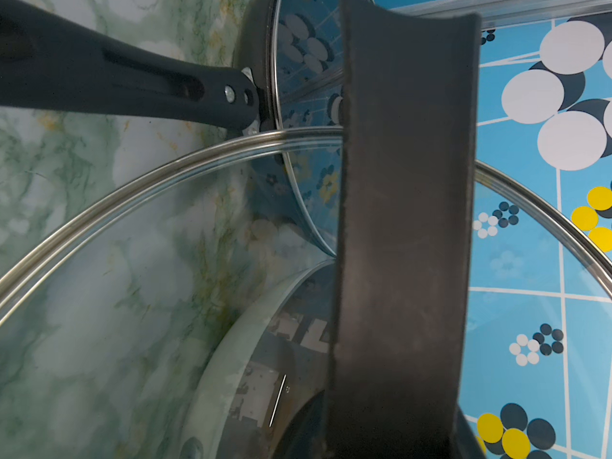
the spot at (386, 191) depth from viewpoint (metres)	0.075
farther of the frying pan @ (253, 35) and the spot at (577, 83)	spot at (577, 83)
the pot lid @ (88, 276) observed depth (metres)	0.245
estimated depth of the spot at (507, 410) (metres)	0.390
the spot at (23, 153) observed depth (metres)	0.216
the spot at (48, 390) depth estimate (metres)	0.230
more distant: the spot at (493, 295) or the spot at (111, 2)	spot at (493, 295)
